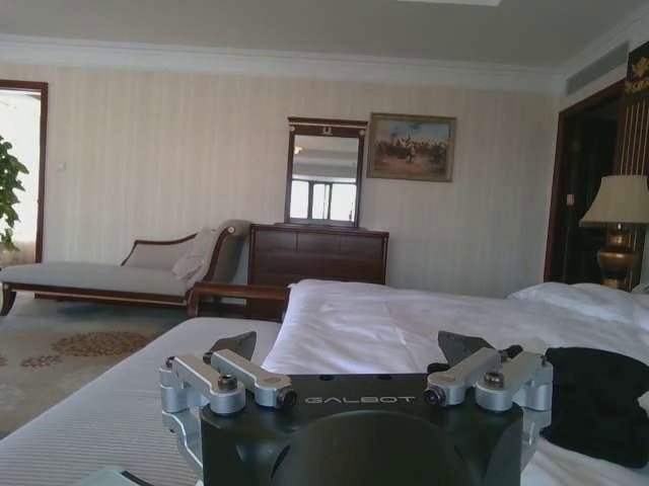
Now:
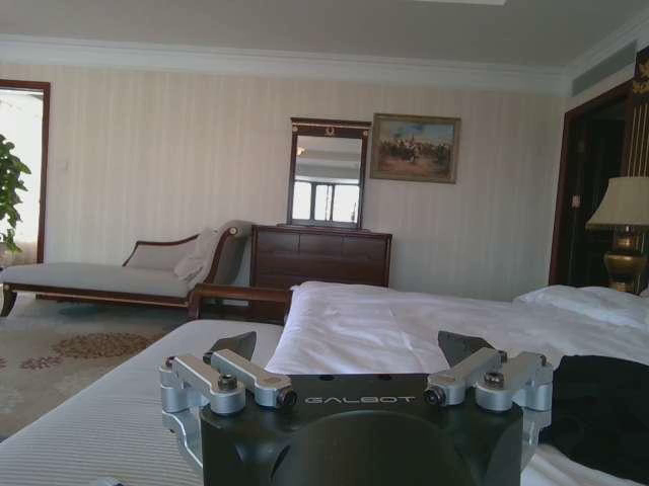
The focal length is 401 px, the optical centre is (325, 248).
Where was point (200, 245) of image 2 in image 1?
[198, 244]
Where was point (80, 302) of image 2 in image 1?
[79, 301]
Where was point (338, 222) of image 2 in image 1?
[335, 220]
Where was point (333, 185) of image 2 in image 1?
[330, 184]
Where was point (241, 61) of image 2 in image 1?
[239, 61]
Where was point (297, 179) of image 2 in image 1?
[295, 178]
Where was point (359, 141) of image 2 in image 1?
[356, 140]
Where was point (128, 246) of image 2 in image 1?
[126, 245]
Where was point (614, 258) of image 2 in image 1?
[606, 256]
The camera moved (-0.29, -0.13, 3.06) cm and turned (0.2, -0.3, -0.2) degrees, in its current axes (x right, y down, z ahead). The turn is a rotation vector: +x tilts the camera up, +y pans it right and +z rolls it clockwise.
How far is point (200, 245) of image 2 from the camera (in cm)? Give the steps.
Match in image 1: (198, 244)
Lens distortion: small
With the camera's turn undone = (198, 244) rotated by (-0.2, 0.3, 0.2) degrees = (200, 245)
Disparity in x = 200 - 200 = 0 px, too small to triangulate
Estimated depth ~ 340.5 cm
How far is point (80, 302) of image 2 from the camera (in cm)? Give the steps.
Match in image 1: (79, 301)
Lens distortion: small
With the camera's turn undone = (79, 301) rotated by (-0.2, 0.3, 0.2) degrees = (82, 301)
Disparity in x = 82 - 80 = 2 px, too small to triangulate
Estimated depth ~ 361.1 cm
